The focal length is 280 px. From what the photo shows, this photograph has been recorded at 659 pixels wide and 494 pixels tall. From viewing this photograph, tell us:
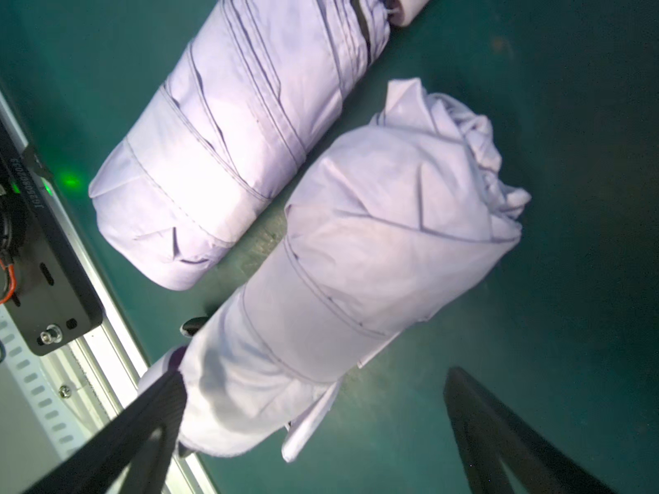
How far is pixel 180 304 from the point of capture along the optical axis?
17.7 cm

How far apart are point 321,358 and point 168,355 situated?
8.6 cm

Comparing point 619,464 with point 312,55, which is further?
point 619,464

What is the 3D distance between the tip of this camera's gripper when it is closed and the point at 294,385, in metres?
0.009

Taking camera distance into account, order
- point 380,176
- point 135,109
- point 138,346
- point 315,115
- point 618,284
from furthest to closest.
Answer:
point 138,346 > point 135,109 > point 618,284 > point 315,115 > point 380,176

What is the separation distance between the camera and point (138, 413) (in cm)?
7.0

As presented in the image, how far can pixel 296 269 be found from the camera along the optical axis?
9.2 centimetres

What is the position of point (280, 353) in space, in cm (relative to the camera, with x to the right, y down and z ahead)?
(-1.7, 3.4, 9.7)

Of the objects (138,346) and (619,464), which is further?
(138,346)

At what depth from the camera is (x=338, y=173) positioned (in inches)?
3.40

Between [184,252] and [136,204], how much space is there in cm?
2.8

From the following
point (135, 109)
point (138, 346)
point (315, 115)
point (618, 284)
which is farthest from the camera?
point (138, 346)

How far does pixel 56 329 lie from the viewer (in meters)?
0.186

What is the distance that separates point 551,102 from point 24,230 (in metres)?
0.303

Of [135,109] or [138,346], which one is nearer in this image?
[135,109]

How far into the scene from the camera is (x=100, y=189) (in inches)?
4.64

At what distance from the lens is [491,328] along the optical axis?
143 mm

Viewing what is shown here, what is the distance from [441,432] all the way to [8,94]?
1.091 feet

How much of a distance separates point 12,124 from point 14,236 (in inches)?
2.71

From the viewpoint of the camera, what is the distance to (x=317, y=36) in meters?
0.095

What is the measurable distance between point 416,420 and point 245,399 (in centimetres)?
10.6

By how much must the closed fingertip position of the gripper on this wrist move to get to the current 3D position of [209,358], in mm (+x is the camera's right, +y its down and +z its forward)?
(-40, -8, 7)

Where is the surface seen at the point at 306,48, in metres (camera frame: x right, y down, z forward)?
(-0.008, -0.066, 0.096)

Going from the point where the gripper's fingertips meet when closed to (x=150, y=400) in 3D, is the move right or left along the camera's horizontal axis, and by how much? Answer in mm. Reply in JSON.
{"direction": "left", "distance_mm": 43}

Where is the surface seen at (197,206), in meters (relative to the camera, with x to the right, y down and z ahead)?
(-0.056, -0.016, 0.113)

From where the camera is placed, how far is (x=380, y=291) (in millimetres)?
88

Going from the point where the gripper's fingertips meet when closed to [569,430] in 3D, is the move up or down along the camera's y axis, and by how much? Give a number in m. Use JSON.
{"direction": "down", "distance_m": 0.036}
